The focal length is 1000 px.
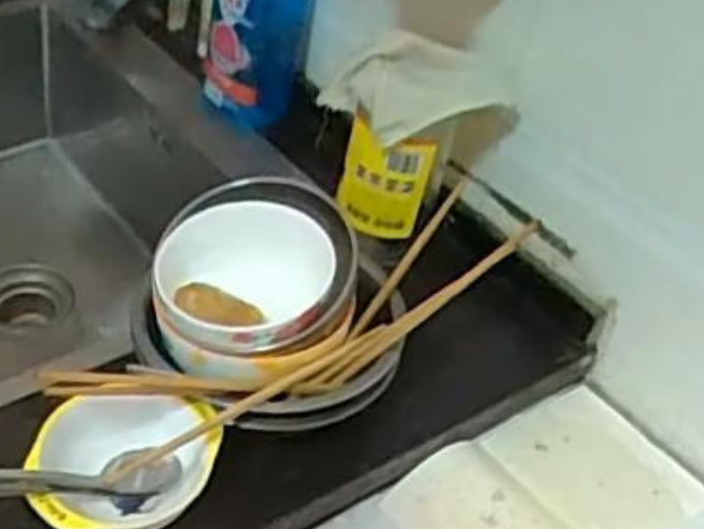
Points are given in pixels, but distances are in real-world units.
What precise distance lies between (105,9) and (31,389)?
0.52m

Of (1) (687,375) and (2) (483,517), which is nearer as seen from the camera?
(2) (483,517)

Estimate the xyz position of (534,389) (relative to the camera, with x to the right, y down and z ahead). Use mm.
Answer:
(150, 104, 843)

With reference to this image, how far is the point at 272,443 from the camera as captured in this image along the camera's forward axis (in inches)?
29.48

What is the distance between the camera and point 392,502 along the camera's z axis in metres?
0.77

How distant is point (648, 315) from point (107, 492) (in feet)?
1.62

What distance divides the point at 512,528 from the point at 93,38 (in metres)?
0.72

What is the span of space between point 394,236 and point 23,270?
459 millimetres

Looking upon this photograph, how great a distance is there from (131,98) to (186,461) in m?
0.62

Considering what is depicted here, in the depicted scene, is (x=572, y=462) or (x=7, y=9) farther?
(x=7, y=9)

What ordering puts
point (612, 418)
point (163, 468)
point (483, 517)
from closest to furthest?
point (163, 468)
point (483, 517)
point (612, 418)

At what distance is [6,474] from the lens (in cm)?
60.6

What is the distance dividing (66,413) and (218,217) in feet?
0.65

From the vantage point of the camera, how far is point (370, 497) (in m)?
0.77

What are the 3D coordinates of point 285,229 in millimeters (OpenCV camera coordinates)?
(-51, -27, 770)

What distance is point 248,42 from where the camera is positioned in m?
1.00

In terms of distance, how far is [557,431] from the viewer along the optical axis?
854 millimetres

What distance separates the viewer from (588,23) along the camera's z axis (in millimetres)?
819

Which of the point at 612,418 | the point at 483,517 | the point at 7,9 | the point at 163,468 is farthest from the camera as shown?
the point at 7,9

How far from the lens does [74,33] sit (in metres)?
1.14

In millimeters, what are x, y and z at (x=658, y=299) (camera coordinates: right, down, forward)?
(262, 32, 898)

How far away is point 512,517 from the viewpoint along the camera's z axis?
761 mm
